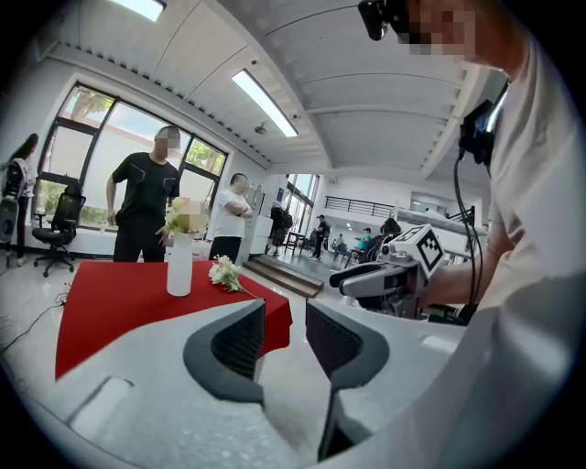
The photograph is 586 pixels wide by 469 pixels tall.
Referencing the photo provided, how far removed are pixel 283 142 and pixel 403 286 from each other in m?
3.235

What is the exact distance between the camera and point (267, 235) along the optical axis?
3.808 meters

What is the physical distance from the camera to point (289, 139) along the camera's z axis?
2.545 metres

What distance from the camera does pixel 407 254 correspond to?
0.177 m

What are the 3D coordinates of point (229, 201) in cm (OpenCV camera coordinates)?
(-64.3, -32.2, 139.4)

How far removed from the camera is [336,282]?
25.6 cm

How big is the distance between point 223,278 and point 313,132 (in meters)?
2.288

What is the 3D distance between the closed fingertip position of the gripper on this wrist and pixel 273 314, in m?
0.503

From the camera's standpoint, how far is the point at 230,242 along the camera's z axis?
152.9 cm

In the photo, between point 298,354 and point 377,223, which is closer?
point 298,354

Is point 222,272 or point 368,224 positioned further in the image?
point 368,224

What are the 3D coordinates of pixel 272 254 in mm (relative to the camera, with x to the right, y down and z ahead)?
(-488, 622, 3849)

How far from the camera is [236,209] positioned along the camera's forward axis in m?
1.446

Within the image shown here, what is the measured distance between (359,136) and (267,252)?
3444 mm

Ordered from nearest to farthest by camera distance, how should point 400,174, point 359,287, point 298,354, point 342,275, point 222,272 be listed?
point 359,287, point 342,275, point 222,272, point 298,354, point 400,174

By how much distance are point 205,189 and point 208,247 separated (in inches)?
53.55

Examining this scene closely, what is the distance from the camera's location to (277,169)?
3.709m

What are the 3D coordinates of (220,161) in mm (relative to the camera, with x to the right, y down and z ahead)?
(-1666, -1693, 2919)

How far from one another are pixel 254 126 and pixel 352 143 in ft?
6.245

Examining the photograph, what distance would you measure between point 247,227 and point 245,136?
2.100m

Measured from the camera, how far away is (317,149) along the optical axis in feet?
8.830

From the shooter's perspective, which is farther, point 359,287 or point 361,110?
point 361,110

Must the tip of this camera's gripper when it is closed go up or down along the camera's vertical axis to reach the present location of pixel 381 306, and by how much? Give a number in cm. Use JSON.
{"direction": "down", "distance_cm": 7.6}

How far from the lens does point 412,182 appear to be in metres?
2.198

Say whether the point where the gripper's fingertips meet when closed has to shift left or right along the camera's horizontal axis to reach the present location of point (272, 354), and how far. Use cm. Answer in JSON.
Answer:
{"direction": "left", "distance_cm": 18.2}

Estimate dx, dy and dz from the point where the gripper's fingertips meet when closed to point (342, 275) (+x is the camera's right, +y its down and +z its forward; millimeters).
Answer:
(96, 31, 145)

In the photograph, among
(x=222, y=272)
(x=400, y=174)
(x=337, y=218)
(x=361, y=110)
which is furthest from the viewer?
(x=337, y=218)
